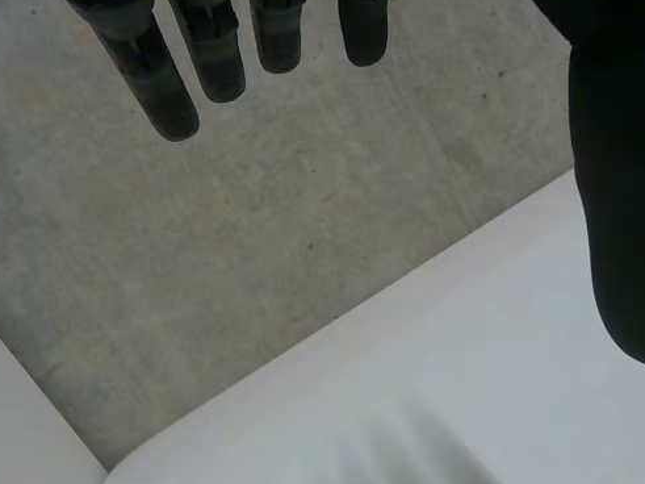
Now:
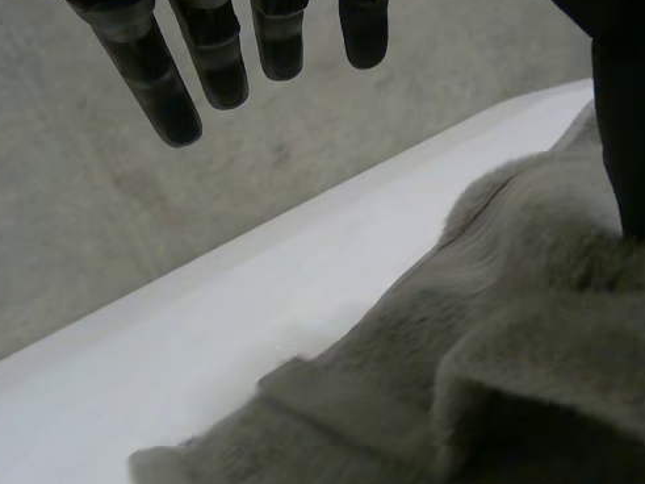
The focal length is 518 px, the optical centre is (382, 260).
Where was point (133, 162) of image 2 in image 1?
[456, 132]
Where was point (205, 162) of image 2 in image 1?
[510, 126]
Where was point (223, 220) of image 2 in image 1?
[526, 176]
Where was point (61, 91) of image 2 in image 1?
[405, 80]
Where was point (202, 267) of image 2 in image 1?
[524, 216]
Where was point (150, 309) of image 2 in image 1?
[501, 250]
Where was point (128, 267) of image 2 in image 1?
[455, 220]
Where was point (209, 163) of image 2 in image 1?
[513, 127]
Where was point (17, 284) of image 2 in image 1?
[383, 236]
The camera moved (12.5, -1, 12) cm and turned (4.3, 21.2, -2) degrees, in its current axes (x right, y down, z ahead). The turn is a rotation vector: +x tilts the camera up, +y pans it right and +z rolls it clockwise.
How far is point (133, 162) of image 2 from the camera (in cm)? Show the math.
Same point in image 1: (456, 132)
Lens distortion: small
Corrected for the turn = (456, 132) rotated by (-4.3, -21.2, 2) degrees = (266, 171)
Disparity in x = 266 - 133 = 133 px
Pixels from centre = 266 - 382 = -116 px
Depth = (focal length * move right - pixels from centre * move ahead) / disparity = (518 * 12.5 - (-116) * 12) / 133 = (6475 - (-1392)) / 133 = 7867 / 133 = 59.2 cm
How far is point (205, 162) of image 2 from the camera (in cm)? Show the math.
Same point in image 1: (510, 126)
Lens distortion: small
Corrected for the turn = (510, 126) rotated by (-4.3, -21.2, 2) degrees = (319, 171)
Disparity in x = 319 - 205 = 114 px
Pixels from centre = 319 - 382 = -63 px
Depth = (focal length * move right - pixels from centre * move ahead) / disparity = (518 * 12.5 - (-63) * 12) / 114 = (6475 - (-756)) / 114 = 7231 / 114 = 63.4 cm
